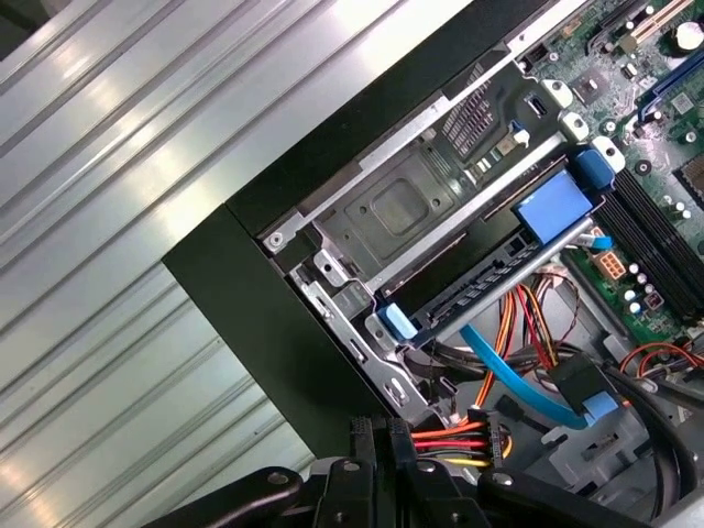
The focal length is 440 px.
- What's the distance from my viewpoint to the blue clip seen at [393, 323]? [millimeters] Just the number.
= 181
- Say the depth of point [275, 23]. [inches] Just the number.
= 13.7
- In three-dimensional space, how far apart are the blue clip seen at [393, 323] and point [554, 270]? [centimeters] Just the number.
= 19.4
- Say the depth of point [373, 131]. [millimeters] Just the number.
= 171
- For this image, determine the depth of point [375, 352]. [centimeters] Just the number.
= 19.3
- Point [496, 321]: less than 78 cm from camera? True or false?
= true
